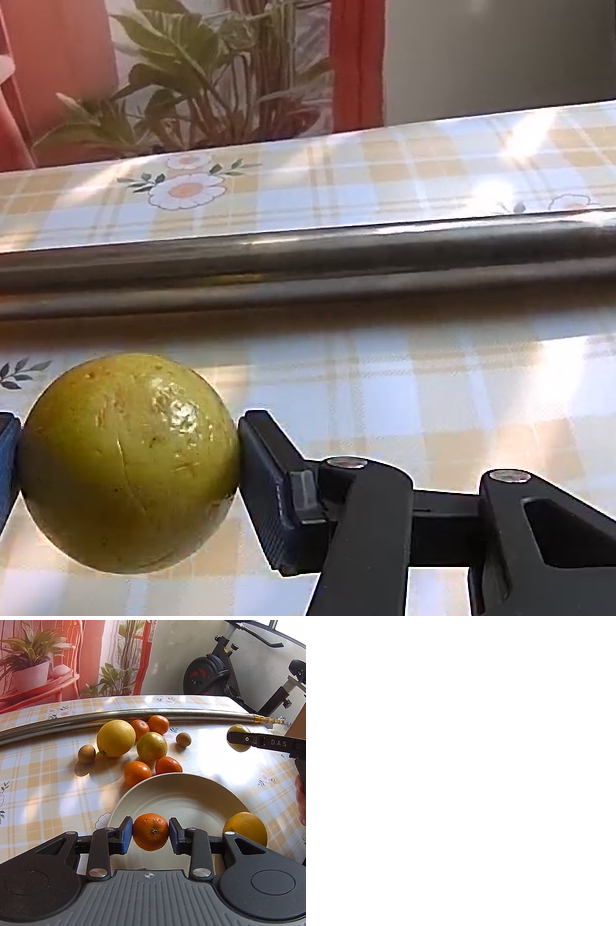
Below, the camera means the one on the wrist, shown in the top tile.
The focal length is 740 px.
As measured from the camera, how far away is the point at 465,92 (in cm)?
134.9

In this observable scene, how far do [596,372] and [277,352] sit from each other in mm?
114

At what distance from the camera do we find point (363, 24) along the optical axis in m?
0.901

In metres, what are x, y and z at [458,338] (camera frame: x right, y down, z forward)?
(0.054, 0.011, 0.264)

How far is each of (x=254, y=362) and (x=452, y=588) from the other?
0.368 ft

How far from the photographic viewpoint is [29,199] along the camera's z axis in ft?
1.212

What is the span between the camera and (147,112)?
0.794m

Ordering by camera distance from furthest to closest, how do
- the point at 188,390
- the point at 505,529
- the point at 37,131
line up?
the point at 37,131
the point at 188,390
the point at 505,529

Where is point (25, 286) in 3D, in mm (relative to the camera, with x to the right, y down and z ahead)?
(-107, -8, 269)

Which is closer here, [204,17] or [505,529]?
[505,529]

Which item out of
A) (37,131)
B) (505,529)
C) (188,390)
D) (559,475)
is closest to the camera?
(505,529)

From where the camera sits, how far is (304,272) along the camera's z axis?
26.9cm

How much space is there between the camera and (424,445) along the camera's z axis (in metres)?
0.229

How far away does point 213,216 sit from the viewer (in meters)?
0.343

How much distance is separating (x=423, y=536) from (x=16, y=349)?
0.718 feet

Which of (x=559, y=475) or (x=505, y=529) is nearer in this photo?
(x=505, y=529)

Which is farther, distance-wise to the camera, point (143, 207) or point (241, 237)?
point (143, 207)

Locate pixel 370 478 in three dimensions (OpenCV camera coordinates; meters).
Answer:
(0.009, 0.023, 0.102)

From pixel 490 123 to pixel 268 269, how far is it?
20.2 cm

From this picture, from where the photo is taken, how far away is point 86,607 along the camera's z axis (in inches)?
7.36

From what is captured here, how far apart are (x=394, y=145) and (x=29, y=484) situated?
30.8 cm

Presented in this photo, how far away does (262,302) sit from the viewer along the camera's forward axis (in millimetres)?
274

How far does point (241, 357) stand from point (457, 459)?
8.6 cm
